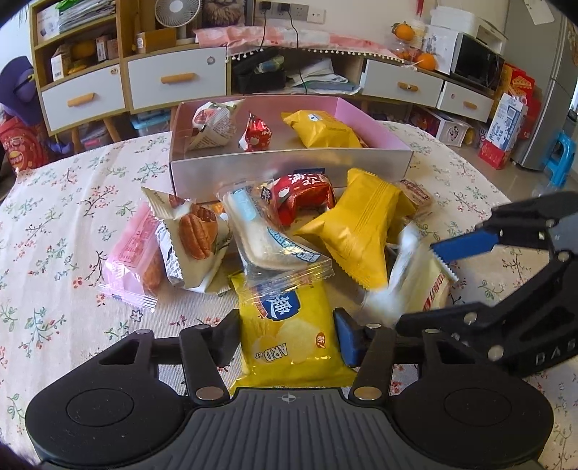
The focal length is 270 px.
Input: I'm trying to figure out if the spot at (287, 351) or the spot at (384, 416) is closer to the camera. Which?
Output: Pretty sure it's the spot at (384, 416).
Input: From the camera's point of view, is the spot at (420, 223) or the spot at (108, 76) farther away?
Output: I'd go with the spot at (108, 76).
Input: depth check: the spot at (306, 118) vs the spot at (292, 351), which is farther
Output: That would be the spot at (306, 118).
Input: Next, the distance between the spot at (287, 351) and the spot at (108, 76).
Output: Looks like 1068 mm.
